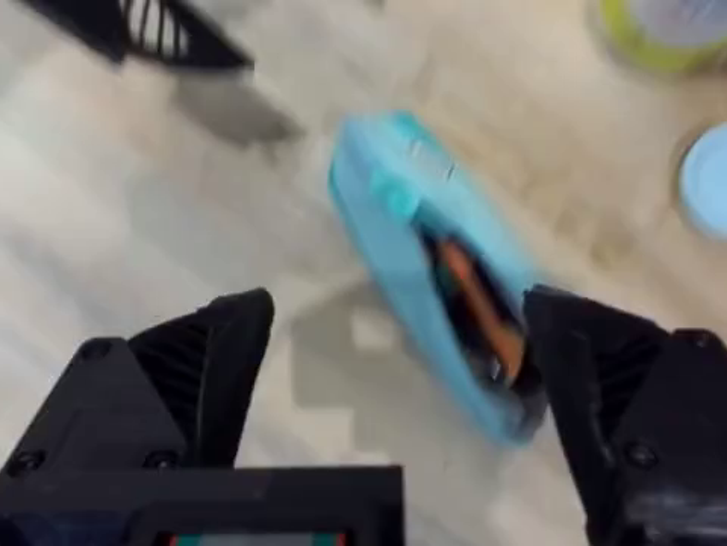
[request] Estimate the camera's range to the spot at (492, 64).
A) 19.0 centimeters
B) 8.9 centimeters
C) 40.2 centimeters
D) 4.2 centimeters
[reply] C)
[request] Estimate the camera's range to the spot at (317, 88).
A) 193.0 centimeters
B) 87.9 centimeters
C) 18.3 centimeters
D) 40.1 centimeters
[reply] D)
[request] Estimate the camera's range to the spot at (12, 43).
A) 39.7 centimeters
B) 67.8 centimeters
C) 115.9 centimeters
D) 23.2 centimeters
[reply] A)
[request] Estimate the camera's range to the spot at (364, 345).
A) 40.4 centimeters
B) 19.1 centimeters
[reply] A)
